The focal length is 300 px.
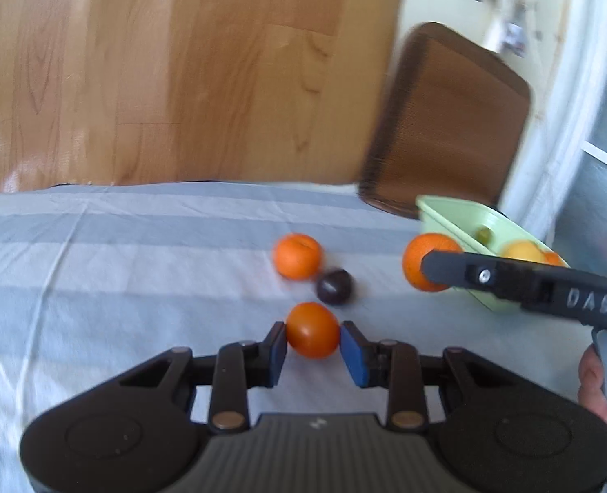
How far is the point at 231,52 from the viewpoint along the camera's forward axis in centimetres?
31.4

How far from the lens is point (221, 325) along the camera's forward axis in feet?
0.592

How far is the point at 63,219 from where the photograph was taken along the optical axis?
237 mm

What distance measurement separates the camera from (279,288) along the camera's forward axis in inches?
8.78

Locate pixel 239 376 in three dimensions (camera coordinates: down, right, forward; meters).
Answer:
(0.037, -0.019, 0.080)

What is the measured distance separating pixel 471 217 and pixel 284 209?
0.847 ft

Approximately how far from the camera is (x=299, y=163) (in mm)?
432

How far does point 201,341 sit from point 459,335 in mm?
192

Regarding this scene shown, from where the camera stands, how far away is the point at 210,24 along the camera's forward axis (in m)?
0.284

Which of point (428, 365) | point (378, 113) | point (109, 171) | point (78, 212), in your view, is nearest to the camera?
point (428, 365)

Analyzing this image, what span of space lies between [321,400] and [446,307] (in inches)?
6.00

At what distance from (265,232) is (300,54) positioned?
0.795 feet

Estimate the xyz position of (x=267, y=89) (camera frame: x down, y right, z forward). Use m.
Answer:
(-0.204, -0.049, 0.356)

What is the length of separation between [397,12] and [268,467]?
0.490m

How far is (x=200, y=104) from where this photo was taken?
0.340 meters

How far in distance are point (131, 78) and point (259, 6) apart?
17.9cm

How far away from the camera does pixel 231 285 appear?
0.215m

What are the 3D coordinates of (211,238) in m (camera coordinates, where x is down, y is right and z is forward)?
(-0.007, -0.082, 0.263)

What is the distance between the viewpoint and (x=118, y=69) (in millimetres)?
277

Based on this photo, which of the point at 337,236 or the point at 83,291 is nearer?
the point at 83,291

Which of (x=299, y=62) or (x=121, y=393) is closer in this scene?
(x=121, y=393)

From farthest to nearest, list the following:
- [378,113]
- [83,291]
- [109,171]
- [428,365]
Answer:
1. [378,113]
2. [109,171]
3. [83,291]
4. [428,365]

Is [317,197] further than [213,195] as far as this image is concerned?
Yes
